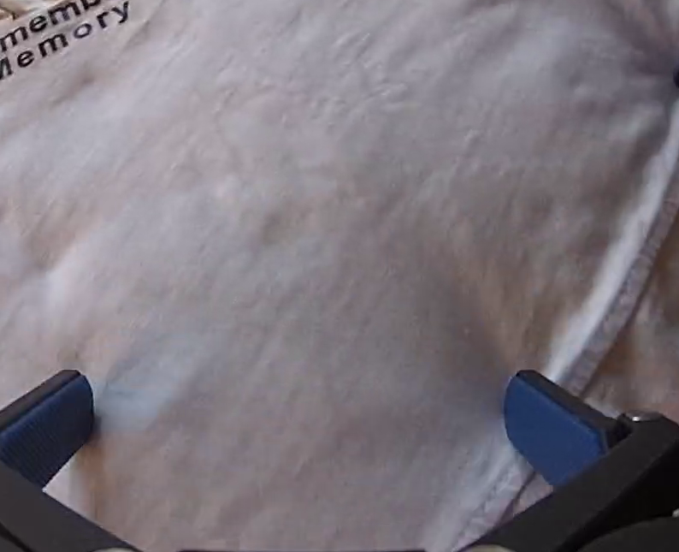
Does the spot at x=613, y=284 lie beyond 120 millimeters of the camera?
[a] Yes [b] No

a

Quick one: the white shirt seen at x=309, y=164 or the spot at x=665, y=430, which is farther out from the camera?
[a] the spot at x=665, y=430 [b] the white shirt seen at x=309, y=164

b

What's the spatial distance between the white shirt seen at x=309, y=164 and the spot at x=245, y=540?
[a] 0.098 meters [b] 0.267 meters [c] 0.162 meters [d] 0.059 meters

a

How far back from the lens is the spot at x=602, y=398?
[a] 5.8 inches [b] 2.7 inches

a

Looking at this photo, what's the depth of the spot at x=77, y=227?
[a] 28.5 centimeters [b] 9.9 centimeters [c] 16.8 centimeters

c

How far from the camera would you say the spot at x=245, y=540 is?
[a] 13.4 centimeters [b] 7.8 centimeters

a

